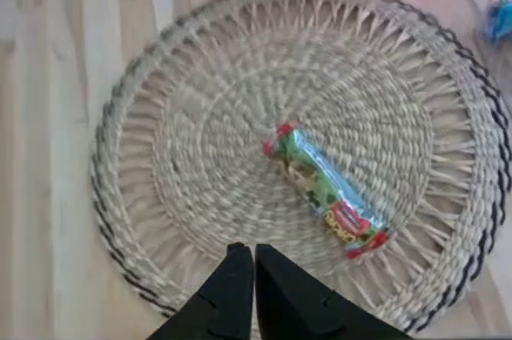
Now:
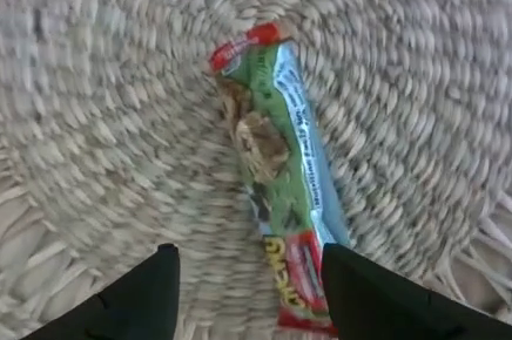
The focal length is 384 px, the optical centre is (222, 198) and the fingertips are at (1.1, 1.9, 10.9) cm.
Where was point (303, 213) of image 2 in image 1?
[334, 193]
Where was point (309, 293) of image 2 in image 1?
[354, 228]
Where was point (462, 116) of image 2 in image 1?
[392, 129]
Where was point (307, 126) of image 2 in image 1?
[319, 158]
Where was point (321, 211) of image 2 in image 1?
[343, 191]
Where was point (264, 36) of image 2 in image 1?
[284, 129]
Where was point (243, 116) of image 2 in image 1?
[289, 164]
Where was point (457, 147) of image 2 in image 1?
[397, 143]
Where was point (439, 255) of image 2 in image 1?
[415, 195]
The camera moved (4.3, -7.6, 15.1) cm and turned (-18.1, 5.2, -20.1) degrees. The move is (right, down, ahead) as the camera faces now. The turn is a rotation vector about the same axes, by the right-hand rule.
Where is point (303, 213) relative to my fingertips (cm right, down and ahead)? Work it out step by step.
In image 1: (334, 193)
Lens distortion: small
With the camera's turn undone = (334, 193) rotated by (18.1, -5.2, 20.1) degrees = (317, 106)
Parallax in y = 106 - 213 = -107 px
Pixels from centre = 106 - 198 = -92 px
Depth = (focal length * move down - pixels from centre * move ahead) / parallax = (384 * (-7.6) - (-92) * 15.1) / (-107) = (-2918.4 - (-1389.2)) / (-107) = -1529.2 / (-107) = 14.3 cm
Right of the camera = (x - centre x) * depth / focal length = (303 - 222) * 14.3 / 384 = 3.0 cm
Down from the camera = (y - centre y) * depth / focal length = (213 - 198) * 14.3 / 384 = 0.6 cm
From the fingertips = (right, down, depth) - fingertips = (3.0, 0.6, 14.3) - (1.1, 1.9, 10.9) = (1.9, -1.3, 3.4) cm
Between the fingers? no
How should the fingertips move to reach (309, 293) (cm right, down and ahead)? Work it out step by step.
In image 1: (354, 228)
Lens distortion: small
With the camera's turn undone = (354, 228) rotated by (18.1, -5.2, 20.1) degrees = (321, 146)
Parallax in y = 146 - 293 = -147 px
Pixels from centre = 146 - 198 = -52 px
Depth = (focal length * move down - pixels from centre * move ahead) / parallax = (384 * (-7.6) - (-52) * 15.1) / (-147) = (-2918.4 - (-785.2)) / (-147) = -2133.2 / (-147) = 14.5 cm
Right of the camera = (x - centre x) * depth / focal length = (309 - 222) * 14.5 / 384 = 3.3 cm
Down from the camera = (y - centre y) * depth / focal length = (293 - 198) * 14.5 / 384 = 3.6 cm
From the fingertips = (right, down, depth) - fingertips = (3.3, 3.6, 14.5) - (1.1, 1.9, 10.9) = (2.2, 1.7, 3.6) cm
Between the fingers? no
